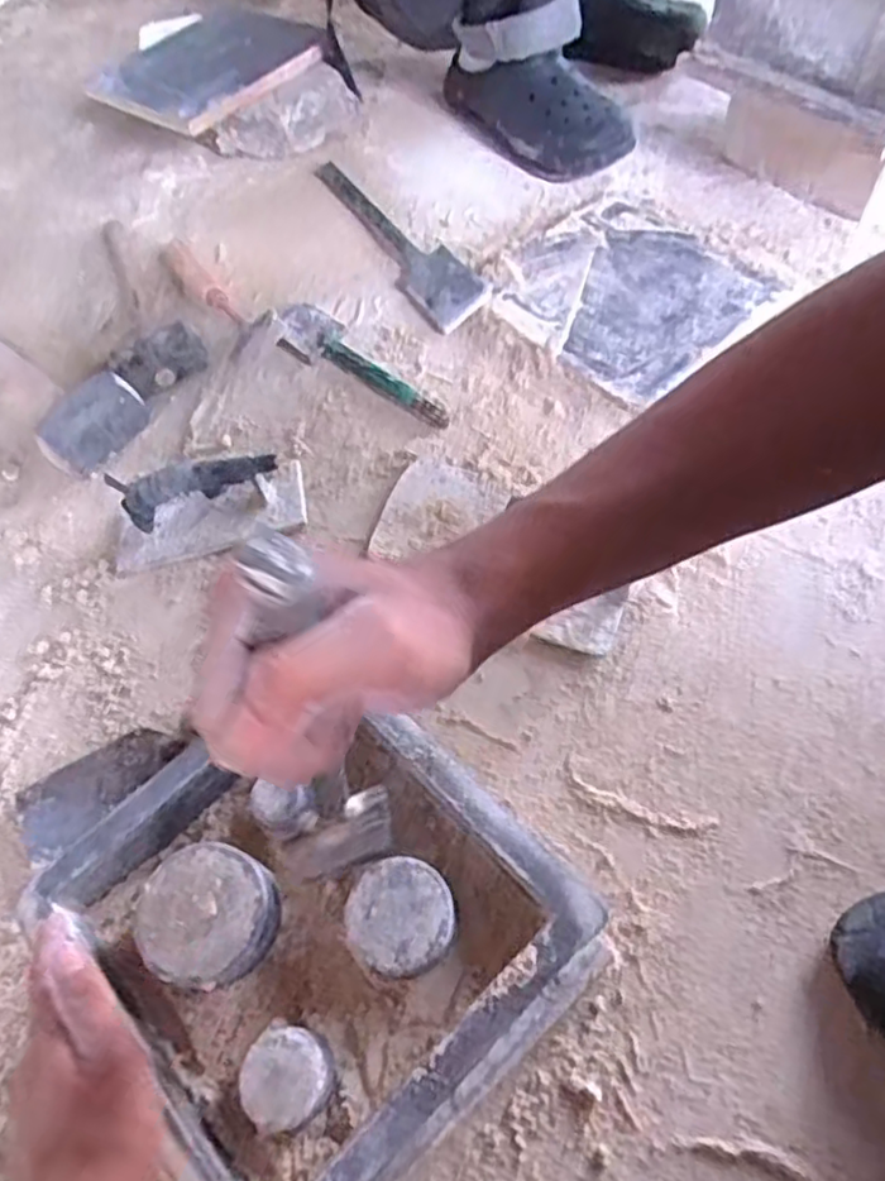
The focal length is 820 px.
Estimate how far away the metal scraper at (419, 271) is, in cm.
90.8
